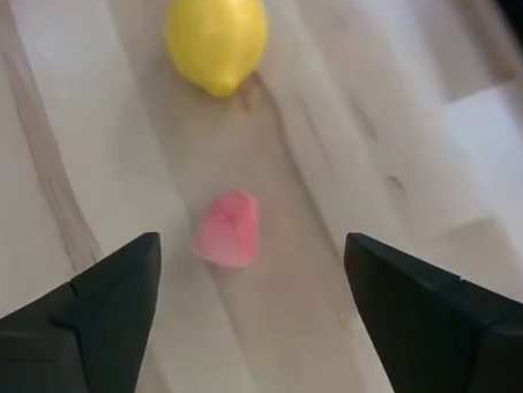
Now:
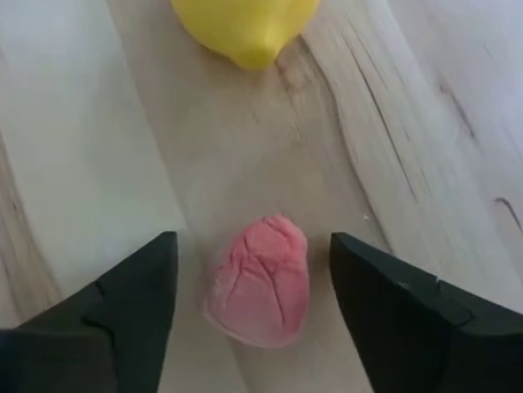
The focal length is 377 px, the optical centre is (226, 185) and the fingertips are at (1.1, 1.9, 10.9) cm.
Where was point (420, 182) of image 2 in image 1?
[338, 167]
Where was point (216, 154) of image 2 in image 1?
[199, 154]
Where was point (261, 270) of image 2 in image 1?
[228, 220]
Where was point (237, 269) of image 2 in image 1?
[213, 221]
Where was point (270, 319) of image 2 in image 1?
[233, 248]
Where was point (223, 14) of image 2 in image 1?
[201, 57]
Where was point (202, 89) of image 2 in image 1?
[190, 110]
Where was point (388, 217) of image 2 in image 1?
[316, 190]
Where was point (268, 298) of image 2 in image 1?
[232, 236]
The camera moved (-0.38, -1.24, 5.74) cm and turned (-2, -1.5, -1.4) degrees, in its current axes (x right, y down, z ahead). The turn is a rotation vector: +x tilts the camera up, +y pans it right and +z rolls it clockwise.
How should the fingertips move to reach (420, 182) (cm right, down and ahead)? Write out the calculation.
Match in image 1: (338, 167)
Lens distortion: small
Without the rotation = (338, 167) rotated by (2, 1.5, 1.4) degrees = (350, 156)
Disparity in x = 350 − 420 = -70 px
Pixels from centre = 350 − 226 = 124 px
Depth = (focal length × move right − pixels from centre × move ahead) / disparity = (377 × (-0.38) − 124 × 5.74) / (-70) = (-143.26 − 711.76) / (-70) = -855.02 / (-70) = 12.2 cm
Right of the camera = (x − centre x) × depth / focal length = (420 − 226) × 12.2 / 377 = 6.3 cm
Down from the camera = (y − centre y) × depth / focal length = (182 − 185) × 12.2 / 377 = -0.1 cm
From the fingertips = (right, down, depth) − fingertips = (6.3, -0.1, 12.2) − (1.1, 1.9, 10.9) = (5.2, -2.0, 1.3) cm
If I closed now, would that point be between the fingertips? no
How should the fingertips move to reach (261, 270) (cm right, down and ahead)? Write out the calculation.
Match in image 1: (228, 220)
Lens distortion: small
Without the rotation = (228, 220) rotated by (2, 1.5, 1.4) degrees = (237, 207)
Disparity in y = 207 − 270 = -63 px
Pixels from centre = 207 − 185 = 22 px
Depth = (focal length × move down − pixels from centre × move ahead) / disparity = (377 × (-1.24) − 22 × 5.74) / (-63) = (-467.48 − 126.28) / (-63) = -593.76 / (-63) = 9.4 cm
Right of the camera = (x − centre x) × depth / focal length = (261 − 226) × 9.4 / 377 = 0.9 cm
Down from the camera = (y − centre y) × depth / focal length = (270 − 185) × 9.4 / 377 = 2.1 cm
From the fingertips = (right, down, depth) − fingertips = (0.9, 2.1, 9.4) − (1.1, 1.9, 10.9) = (-0.2, 0.2, -1.5) cm
If I closed now, would that point be between the fingertips? yes
